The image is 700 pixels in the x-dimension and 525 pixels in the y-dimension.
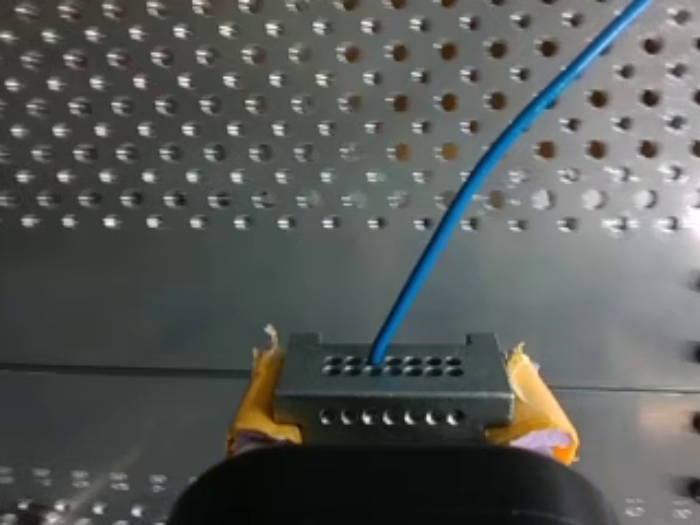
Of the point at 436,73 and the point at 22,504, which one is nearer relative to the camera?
the point at 436,73

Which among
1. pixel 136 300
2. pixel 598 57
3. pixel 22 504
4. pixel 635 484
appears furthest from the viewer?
pixel 22 504

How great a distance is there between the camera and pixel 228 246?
297mm

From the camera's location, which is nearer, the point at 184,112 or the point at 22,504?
the point at 184,112

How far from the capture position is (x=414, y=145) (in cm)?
27.6

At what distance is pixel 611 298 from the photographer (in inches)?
10.69

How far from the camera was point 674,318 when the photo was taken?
268mm

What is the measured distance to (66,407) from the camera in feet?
1.055

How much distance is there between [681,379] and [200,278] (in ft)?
0.701

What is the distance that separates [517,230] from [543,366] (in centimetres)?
6.0

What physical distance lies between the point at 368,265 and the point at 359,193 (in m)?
0.031

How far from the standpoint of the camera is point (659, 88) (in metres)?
0.258

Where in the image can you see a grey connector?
(388, 388)

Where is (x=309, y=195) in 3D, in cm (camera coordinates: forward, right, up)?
(28.7, -1.7, 2.9)

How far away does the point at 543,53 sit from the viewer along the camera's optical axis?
0.866ft

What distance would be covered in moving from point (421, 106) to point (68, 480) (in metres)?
0.244

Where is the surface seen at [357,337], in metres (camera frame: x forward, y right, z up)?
(0.292, 0.003, -0.034)

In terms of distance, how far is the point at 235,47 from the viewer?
0.283m
